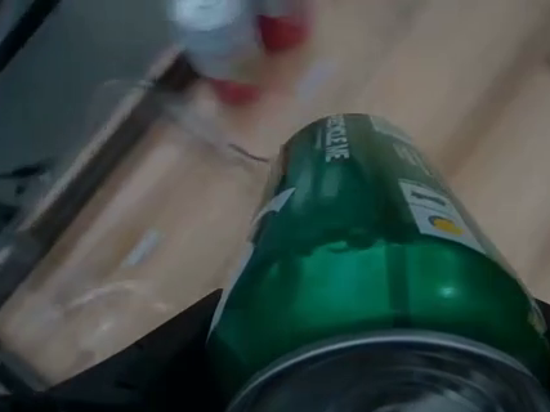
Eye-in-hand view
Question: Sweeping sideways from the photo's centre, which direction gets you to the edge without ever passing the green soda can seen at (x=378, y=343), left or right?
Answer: left

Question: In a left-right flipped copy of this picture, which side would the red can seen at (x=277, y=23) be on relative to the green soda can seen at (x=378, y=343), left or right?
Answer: right

